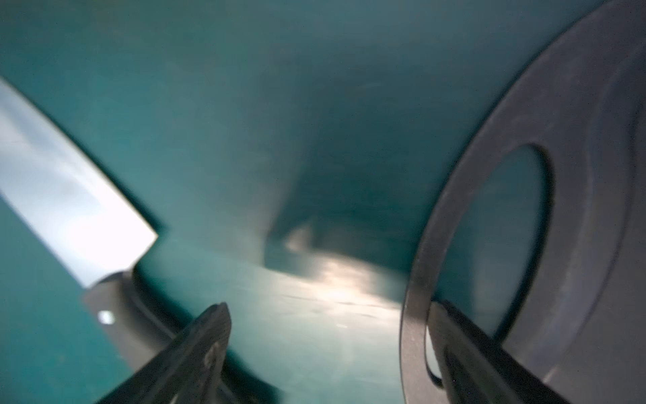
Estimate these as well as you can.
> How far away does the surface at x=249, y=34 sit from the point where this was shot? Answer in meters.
0.090 m
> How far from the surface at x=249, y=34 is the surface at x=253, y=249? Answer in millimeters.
87 mm
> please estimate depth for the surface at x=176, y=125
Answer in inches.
4.2 in
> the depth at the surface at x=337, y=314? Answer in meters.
0.105 m
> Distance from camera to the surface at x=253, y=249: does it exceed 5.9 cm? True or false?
True
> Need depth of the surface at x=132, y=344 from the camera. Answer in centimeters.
11.8 cm
